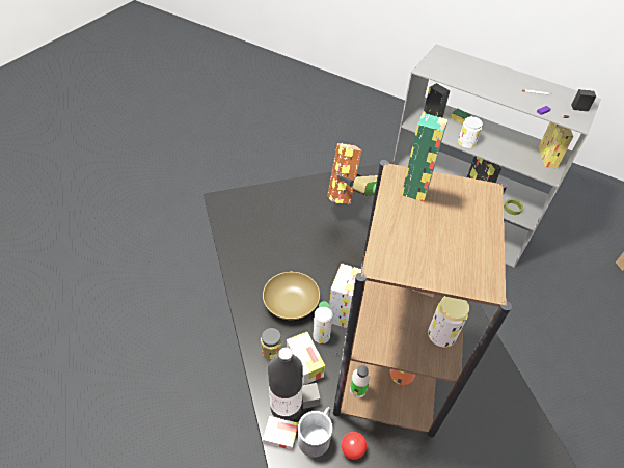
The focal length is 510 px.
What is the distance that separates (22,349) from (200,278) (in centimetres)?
85.4

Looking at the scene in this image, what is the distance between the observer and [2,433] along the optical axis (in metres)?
2.144

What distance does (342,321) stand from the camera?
62.88 inches

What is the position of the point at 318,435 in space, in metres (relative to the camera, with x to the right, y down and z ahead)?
(0.018, 0.550, 1.388)

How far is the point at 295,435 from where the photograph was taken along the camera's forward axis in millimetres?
1373

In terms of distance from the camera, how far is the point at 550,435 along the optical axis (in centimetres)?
140.6

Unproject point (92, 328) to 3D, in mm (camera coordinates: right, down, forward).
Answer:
(-1039, 450, 2477)

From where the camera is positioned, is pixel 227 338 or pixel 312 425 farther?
pixel 227 338

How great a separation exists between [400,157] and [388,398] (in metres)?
1.695

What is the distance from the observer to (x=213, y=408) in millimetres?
2233

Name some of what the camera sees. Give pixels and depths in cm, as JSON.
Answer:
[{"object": "box", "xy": [345, 170], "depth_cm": 178.9}, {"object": "jar", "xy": [271, 342], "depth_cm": 146.6}]

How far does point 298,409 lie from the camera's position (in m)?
1.394

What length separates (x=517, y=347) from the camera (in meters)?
2.473

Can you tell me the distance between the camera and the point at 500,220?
3.470 ft

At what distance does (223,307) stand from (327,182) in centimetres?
92.1

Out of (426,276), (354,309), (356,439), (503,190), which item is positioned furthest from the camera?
(356,439)

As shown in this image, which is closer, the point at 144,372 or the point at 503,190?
the point at 503,190

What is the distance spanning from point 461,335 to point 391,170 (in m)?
0.444
